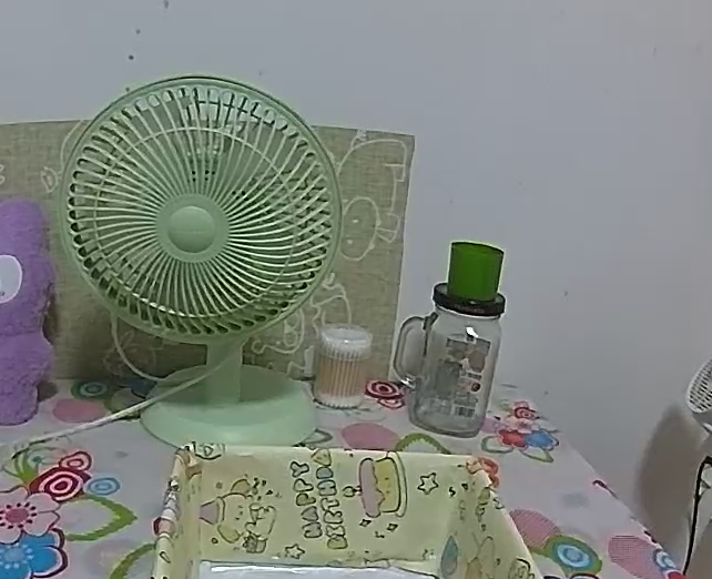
- Can you tell me whether the spot at (x=194, y=549) or the spot at (x=321, y=19) is closer to the camera? Reply in plain English.
- That's the spot at (x=194, y=549).
- How far is the spot at (x=395, y=396) from where the picture was taken? Reply in plain English.
- The camera is 77.0 centimeters from the spot at (x=395, y=396).
- How far away does the spot at (x=514, y=140) sit from the point where this was shot? Reply in plain English.
- Maybe 78.6 centimeters.
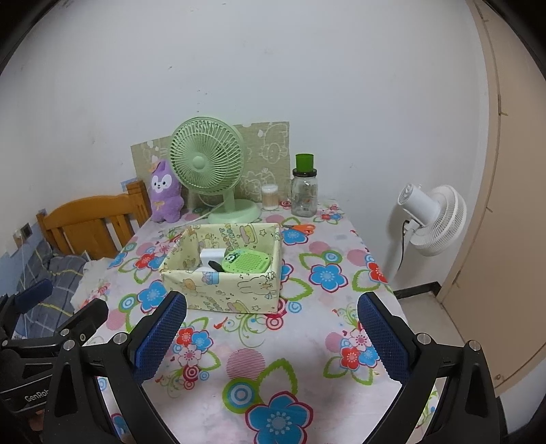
- Can you tell me whether the spot at (x=282, y=341) or the spot at (x=292, y=201) is closer to the camera? Reply in plain English.
- That's the spot at (x=282, y=341).
- How far is the spot at (x=162, y=279) from where the picture was taken? Reply in plain English.
- The camera is 31.6 centimeters from the spot at (x=162, y=279).
- How far away does the spot at (x=201, y=86) sit from the point where this was shot? Reply in plain English.
- Maybe 54.8 centimeters.
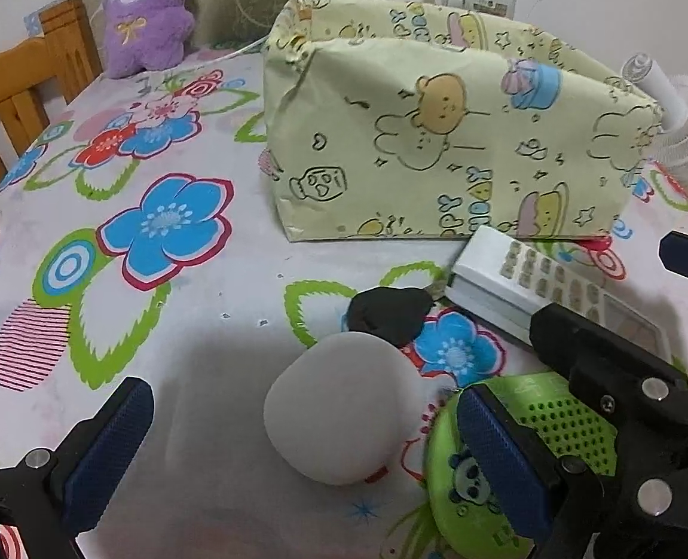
- How far is the spot at (x=15, y=280) from where the picture was taken? Reply in plain English.
- The camera is 16.1 centimeters from the spot at (x=15, y=280).
- How far away does the spot at (x=444, y=492) sit from the point where this was shot? Reply in plain English.
- Maybe 10.5 centimeters.
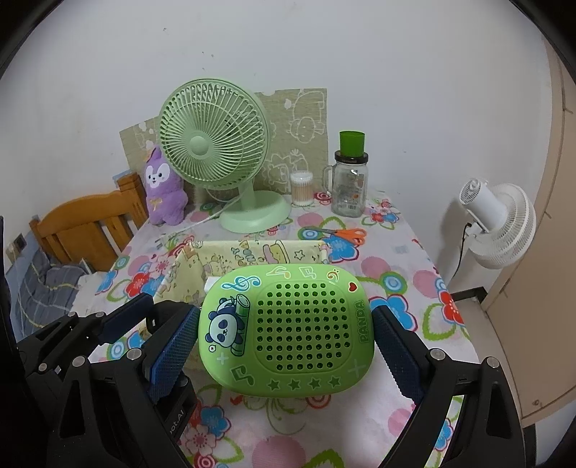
- How far is the spot at (x=335, y=316) from where the picture was taken? Reply in plain English.
- The camera is 10.9 centimeters from the spot at (x=335, y=316).
- How far away does the spot at (x=385, y=259) sit from the point where this was shot? Reply in plain English.
- Maybe 37.8 centimeters.
